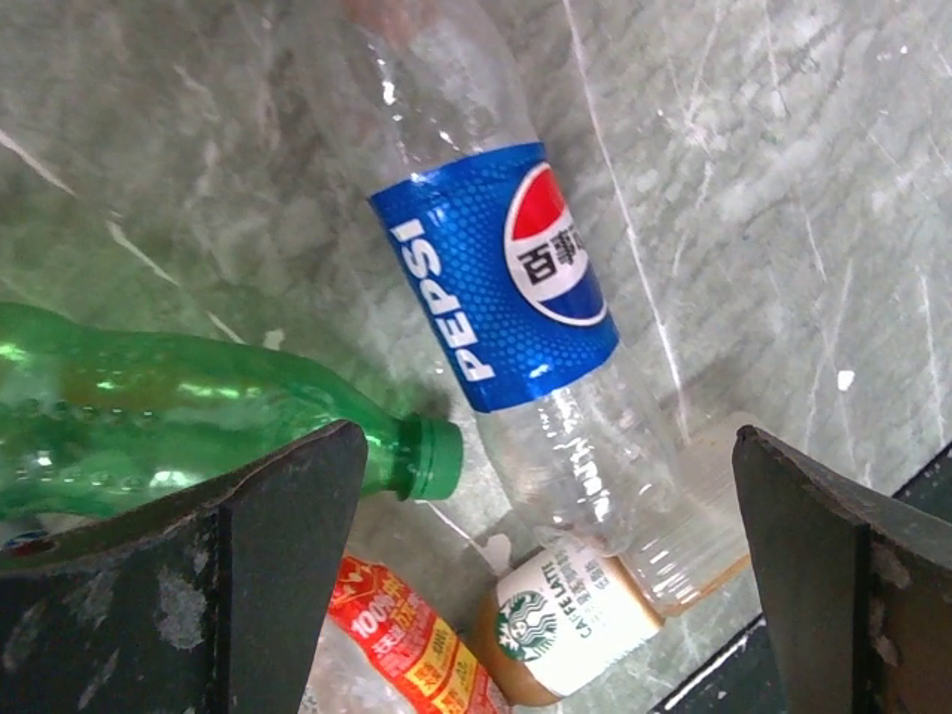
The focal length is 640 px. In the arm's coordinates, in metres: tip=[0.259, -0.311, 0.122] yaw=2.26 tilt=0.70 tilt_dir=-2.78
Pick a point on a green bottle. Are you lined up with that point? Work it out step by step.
Green bottle: pixel (98, 417)
Spot straight below the gripper: (508, 378)
Gap right in the picture ≈ -0.115 m
Gap up in the picture ≈ -0.004 m
Picture right, in the arm's axes = (cos(yaw), sin(yaw)) = (cos(2.26), sin(2.26)) = (-0.636, 0.772)
Picture up, in the arm's axes = (-sin(yaw), cos(yaw)) = (-0.772, -0.636)
Move = gap right × picture right + gap up × picture up = -0.115 × (-0.636, 0.772) + (-0.004) × (-0.772, -0.636) = (0.076, -0.086) m
Goal = tip + move = (0.259, -0.311) + (0.076, -0.086) = (0.335, -0.397) m
Distance to move = √(0.076² + (-0.086)²) = 0.115 m
Lined up (within 0.02 m)? 0.115 ≥ 0.02, so no
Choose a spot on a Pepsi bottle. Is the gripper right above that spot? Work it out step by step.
Pepsi bottle: pixel (409, 81)
Spot straight below the gripper: (508, 378)
Gap right in the picture ≈ -0.026 m
Gap up in the picture ≈ 0.088 m
Picture right, in the arm's axes = (cos(yaw), sin(yaw)) = (cos(2.26), sin(2.26)) = (-0.636, 0.772)
Picture up, in the arm's axes = (-sin(yaw), cos(yaw)) = (-0.772, -0.636)
Move = gap right × picture right + gap up × picture up = -0.026 × (-0.636, 0.772) + 0.088 × (-0.772, -0.636) = (-0.051, -0.076) m
Goal = tip + move = (0.259, -0.311) + (-0.051, -0.076) = (0.208, -0.387) m
Distance to move = √((-0.051)² + (-0.076)²) = 0.092 m
Lined up (within 0.02 m)? 0.092 ≥ 0.02, so no
